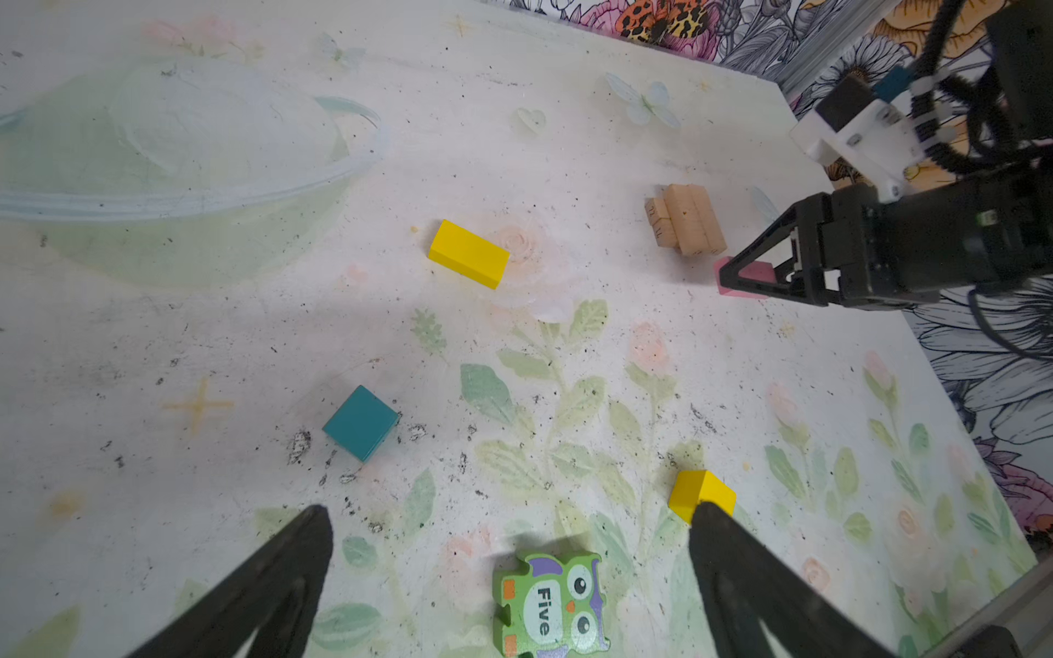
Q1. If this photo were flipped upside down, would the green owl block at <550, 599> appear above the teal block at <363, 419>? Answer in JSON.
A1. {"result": "yes"}

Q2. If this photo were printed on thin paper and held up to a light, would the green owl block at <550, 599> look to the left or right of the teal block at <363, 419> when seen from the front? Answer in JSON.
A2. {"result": "right"}

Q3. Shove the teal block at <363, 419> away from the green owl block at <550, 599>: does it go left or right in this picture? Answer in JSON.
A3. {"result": "left"}

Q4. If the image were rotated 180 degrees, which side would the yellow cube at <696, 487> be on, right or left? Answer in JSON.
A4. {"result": "left"}

